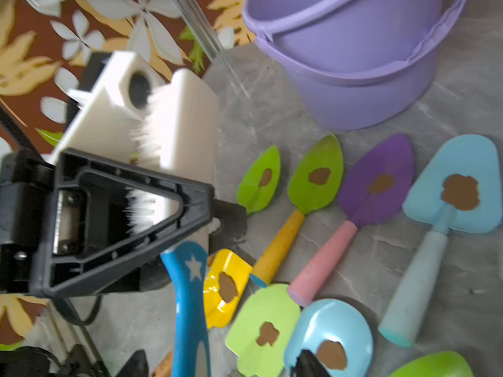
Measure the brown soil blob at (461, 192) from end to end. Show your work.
Real size ≈ 3.1 cm
Endpoints: (458, 209), (464, 176)
Apparent size = √((464 − 458)² + (209 − 176)²) = 34 px
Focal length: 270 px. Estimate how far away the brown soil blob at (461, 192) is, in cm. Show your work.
Depth = focal length × real size / apparent size = 270 × 3.1 / 34 = 24.6 cm
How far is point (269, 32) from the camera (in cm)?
26.7
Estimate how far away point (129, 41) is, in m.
0.64
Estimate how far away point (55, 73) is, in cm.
55.6
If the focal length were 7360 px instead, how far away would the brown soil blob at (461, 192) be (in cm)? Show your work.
Depth = focal length × real size / apparent size = 7360 × 3.1 / 34 = 671.1 cm
